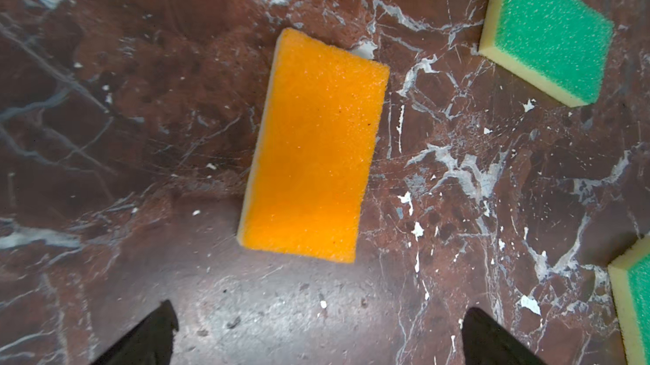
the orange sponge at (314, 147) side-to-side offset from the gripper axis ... Left 0.1 cm
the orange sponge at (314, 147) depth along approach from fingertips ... 9.4 cm
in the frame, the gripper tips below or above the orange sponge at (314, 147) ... Below
